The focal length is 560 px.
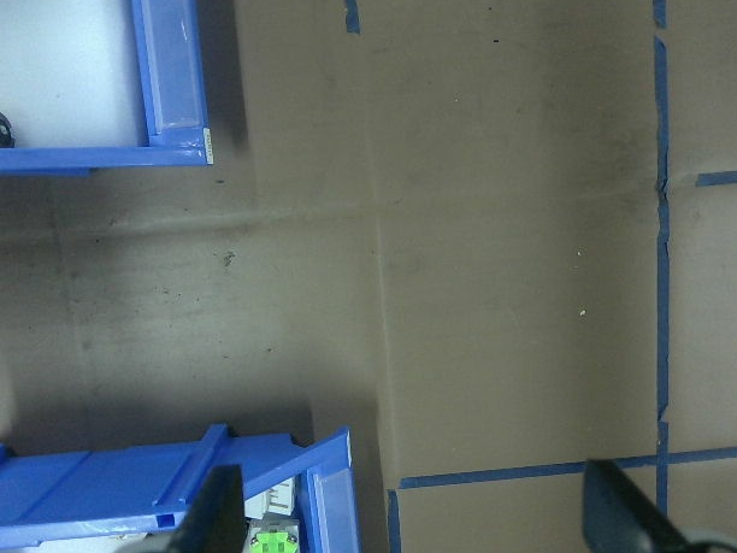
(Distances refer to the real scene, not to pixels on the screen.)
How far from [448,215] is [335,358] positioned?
0.493 feet

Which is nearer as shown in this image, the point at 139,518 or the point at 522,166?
the point at 139,518

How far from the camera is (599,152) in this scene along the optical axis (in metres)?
0.442

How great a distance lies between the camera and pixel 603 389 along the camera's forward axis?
47.4cm

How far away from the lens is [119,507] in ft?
1.183

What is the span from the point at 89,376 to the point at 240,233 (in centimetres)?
17.5

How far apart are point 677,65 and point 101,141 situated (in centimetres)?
45.0

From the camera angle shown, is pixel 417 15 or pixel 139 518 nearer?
pixel 139 518

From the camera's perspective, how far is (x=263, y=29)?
0.422m

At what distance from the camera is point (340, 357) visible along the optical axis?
464mm

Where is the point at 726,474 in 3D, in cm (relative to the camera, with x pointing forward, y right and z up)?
(48.9, 31.6, -17.5)

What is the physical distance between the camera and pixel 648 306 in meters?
0.463

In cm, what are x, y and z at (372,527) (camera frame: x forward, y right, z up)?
(48.9, 0.4, -22.0)

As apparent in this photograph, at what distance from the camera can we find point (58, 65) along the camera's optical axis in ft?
1.373

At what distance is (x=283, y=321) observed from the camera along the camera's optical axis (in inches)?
18.04

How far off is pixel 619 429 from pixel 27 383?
0.502 meters

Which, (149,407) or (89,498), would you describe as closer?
(89,498)

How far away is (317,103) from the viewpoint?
43.1 centimetres

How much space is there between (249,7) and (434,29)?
5.53 inches

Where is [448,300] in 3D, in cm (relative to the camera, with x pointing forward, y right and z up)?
(45.8, 6.6, -2.0)

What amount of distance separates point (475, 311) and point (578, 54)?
0.216 metres
